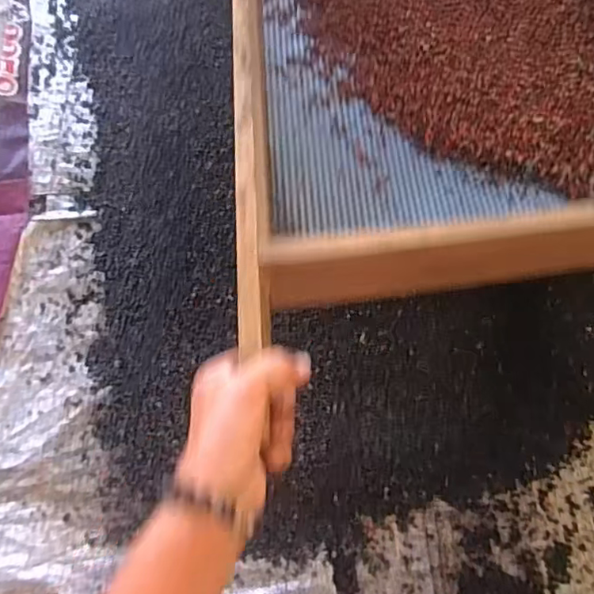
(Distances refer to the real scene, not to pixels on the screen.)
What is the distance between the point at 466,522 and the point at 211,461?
362 mm

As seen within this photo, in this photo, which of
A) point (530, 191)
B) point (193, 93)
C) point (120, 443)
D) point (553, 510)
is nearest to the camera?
point (530, 191)

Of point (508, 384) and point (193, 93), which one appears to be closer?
point (508, 384)

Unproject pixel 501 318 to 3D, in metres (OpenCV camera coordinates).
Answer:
(0.246, 0.024, 0.624)

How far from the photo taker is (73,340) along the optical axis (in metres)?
0.721

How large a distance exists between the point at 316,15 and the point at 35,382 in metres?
0.544

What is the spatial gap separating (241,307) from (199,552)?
5.83 inches

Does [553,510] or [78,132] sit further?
[78,132]

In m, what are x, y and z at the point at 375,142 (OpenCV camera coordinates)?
(0.086, -0.170, 0.563)

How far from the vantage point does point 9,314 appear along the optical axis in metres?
0.738

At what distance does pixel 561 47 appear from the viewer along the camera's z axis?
1.798 ft

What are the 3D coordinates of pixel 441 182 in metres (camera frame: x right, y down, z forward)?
(0.154, -0.122, 0.541)

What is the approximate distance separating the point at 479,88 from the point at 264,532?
52.7cm

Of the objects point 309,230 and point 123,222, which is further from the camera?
point 123,222

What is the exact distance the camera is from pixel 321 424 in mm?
624

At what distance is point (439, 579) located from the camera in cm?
58.6

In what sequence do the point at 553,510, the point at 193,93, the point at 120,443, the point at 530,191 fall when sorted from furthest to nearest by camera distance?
the point at 193,93
the point at 120,443
the point at 553,510
the point at 530,191

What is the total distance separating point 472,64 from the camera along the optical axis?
0.564m

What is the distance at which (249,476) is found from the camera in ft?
1.171

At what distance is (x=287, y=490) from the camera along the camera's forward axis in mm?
621

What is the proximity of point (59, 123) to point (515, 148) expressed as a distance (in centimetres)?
64.0

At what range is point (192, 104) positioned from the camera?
73.9cm

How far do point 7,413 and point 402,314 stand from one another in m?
0.455
